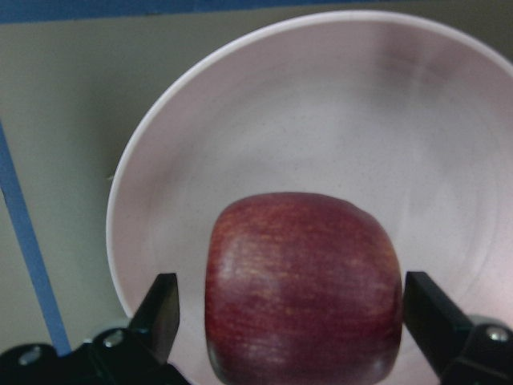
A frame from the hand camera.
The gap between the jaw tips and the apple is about 5 cm.
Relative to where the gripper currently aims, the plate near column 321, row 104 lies 1 cm to the right and 7 cm up.
